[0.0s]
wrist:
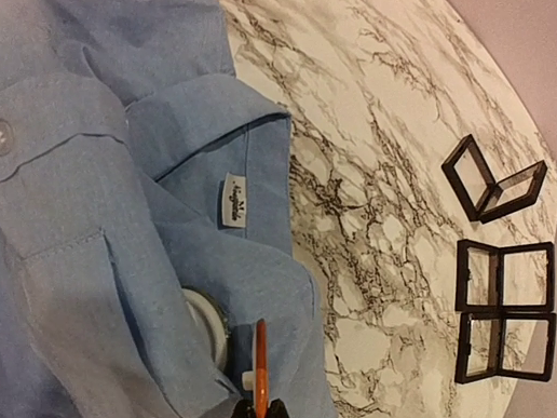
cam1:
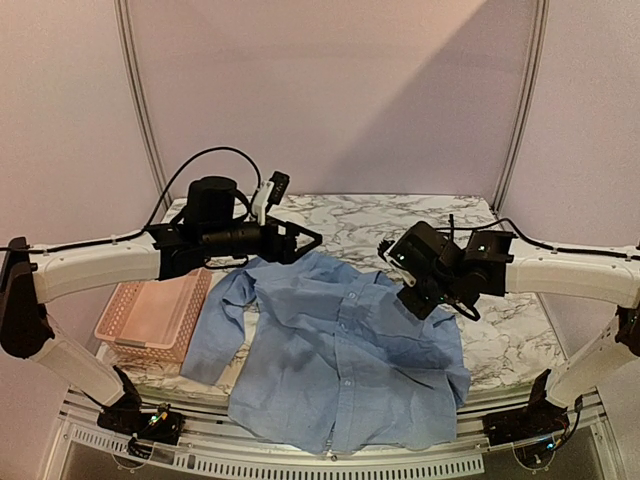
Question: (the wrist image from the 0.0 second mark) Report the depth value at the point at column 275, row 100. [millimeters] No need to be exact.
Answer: 265

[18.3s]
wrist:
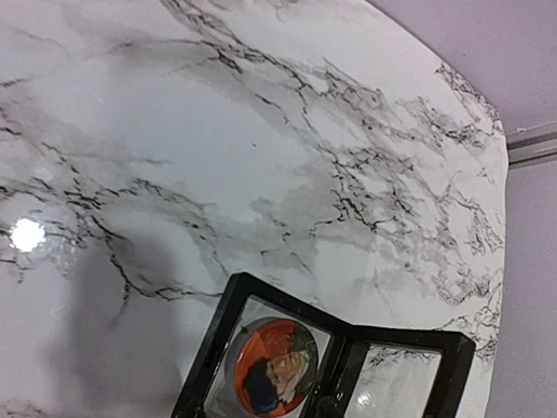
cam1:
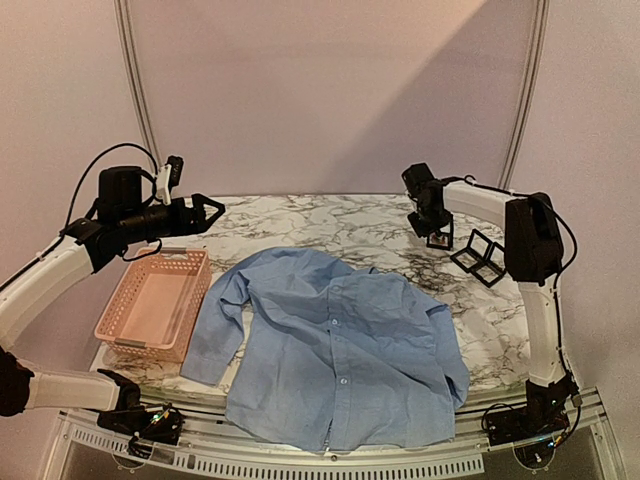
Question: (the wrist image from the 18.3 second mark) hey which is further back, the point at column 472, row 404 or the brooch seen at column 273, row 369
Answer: point at column 472, row 404

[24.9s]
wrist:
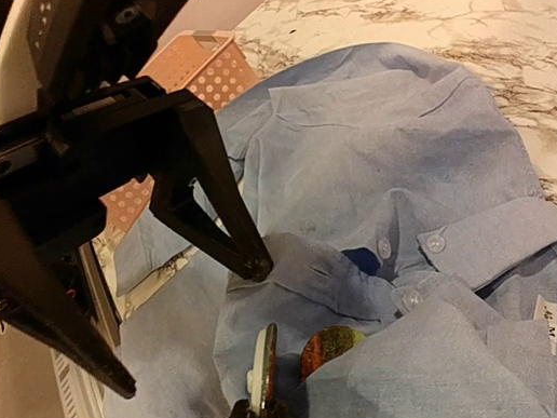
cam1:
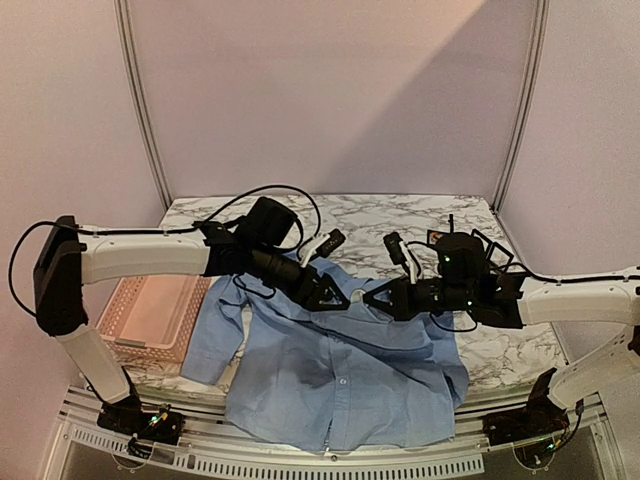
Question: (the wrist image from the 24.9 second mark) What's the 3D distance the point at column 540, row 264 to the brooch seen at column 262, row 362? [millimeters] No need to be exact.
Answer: 183

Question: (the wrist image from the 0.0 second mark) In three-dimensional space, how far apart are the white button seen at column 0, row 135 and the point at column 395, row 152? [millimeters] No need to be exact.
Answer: 290

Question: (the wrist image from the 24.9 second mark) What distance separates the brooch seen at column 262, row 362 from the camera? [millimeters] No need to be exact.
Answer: 94

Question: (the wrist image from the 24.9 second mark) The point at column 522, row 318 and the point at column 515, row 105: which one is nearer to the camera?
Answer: point at column 522, row 318

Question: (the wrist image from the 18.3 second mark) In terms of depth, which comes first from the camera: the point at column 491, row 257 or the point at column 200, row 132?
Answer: point at column 200, row 132

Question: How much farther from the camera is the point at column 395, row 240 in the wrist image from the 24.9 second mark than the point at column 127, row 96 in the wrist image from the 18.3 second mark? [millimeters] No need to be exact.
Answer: 86

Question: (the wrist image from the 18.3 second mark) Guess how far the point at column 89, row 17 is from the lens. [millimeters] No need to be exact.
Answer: 132

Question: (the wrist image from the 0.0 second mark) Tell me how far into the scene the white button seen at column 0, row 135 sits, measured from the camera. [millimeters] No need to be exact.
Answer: 104

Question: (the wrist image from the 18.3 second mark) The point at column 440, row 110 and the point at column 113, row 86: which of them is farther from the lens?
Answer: point at column 440, row 110

